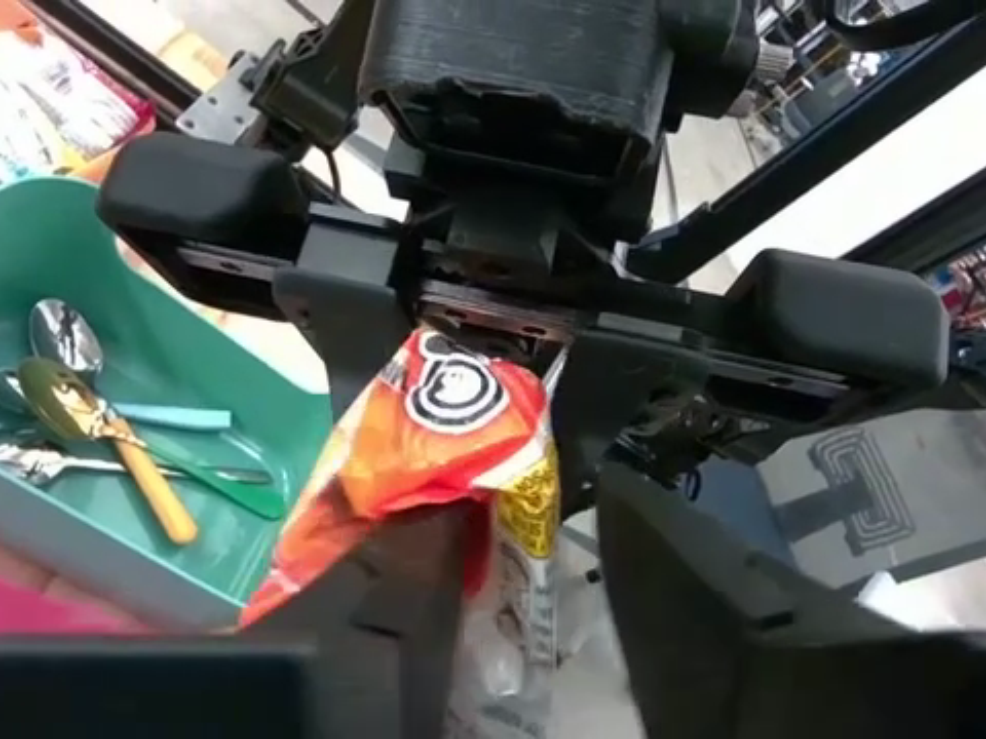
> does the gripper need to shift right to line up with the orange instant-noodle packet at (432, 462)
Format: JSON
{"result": false}
